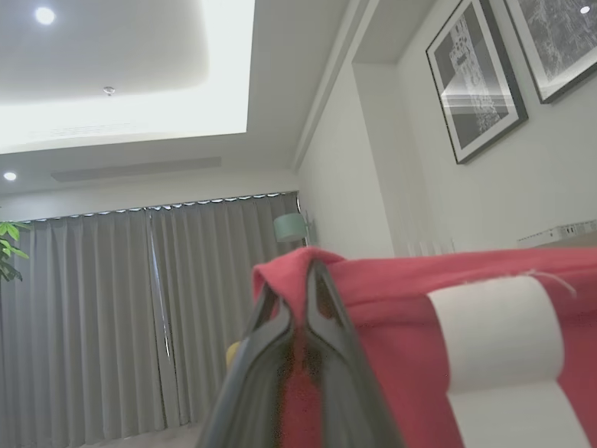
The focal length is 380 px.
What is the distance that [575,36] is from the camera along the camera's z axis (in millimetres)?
1110

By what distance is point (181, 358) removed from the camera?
3.421 meters

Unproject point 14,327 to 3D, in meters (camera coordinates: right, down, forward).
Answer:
(-2.555, 0.929, 3.245)

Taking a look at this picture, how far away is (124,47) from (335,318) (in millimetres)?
2666

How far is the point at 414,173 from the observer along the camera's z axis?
2.078 m

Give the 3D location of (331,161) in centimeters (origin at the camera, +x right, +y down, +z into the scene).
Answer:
(24.2, -45.6, 278.0)

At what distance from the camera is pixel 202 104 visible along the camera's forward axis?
2942 mm

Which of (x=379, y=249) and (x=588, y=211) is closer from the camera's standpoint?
(x=588, y=211)

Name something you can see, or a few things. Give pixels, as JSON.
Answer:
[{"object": "white label", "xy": [498, 331]}]

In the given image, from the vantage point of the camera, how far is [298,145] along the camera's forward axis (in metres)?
3.561

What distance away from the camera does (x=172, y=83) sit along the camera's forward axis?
2.649 metres

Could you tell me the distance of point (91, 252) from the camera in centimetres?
353.0

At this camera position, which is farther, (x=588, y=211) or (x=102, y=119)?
(x=102, y=119)

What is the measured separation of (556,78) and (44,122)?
10.511ft

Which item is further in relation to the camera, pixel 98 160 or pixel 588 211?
pixel 98 160

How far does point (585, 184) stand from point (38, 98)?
3139 millimetres

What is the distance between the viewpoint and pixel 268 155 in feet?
12.144

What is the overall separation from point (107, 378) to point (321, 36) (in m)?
3.270
